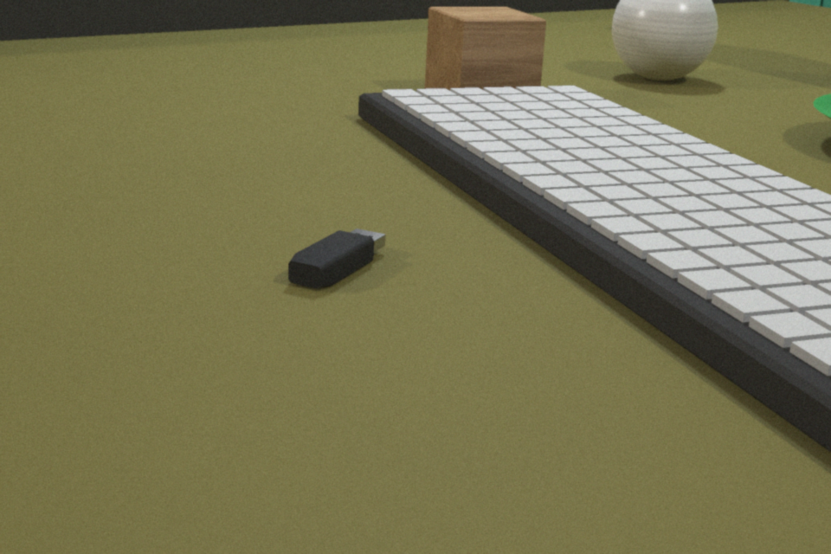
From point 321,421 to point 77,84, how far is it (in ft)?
1.438

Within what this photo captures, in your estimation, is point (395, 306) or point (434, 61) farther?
point (434, 61)

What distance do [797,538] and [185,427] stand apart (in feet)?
0.482

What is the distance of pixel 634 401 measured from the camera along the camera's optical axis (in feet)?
1.087

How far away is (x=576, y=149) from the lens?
53.0cm

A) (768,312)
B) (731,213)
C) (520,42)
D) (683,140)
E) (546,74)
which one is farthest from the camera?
(546,74)

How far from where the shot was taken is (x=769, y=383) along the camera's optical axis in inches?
12.88

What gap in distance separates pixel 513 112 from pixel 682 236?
196 millimetres

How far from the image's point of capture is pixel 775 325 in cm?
34.3

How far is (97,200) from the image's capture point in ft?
1.578

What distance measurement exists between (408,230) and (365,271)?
0.050 metres

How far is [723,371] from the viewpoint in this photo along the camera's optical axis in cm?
34.7

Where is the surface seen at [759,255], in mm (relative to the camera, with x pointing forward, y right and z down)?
(405, 114, -7)

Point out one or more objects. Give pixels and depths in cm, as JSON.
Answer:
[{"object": "plug", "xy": [334, 258], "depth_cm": 40.1}]

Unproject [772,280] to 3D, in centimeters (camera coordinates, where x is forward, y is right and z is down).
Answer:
(38.0, 11.1, 0.1)

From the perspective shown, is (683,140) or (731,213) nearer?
(731,213)

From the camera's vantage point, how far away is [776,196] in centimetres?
47.4

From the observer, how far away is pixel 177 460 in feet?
0.943
